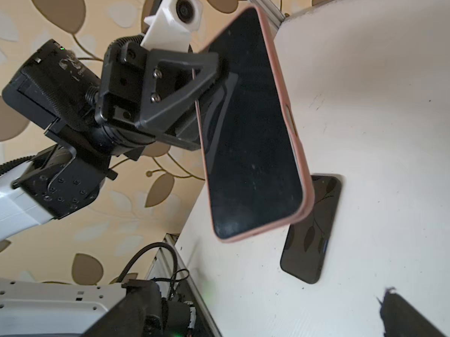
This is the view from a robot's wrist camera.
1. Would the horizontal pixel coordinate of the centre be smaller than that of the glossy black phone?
yes
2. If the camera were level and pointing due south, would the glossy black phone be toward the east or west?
west
